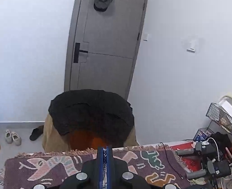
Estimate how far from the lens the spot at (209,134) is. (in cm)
Roughly 77.9 cm from the viewpoint.
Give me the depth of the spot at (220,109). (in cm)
Approximately 65.6 cm.
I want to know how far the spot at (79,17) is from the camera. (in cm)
That's 134.7 cm.
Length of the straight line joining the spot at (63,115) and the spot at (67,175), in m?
Roughly 0.298 m in a straight line.
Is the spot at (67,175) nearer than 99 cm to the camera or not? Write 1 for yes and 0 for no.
1
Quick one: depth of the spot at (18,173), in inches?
Around 13.7 in.
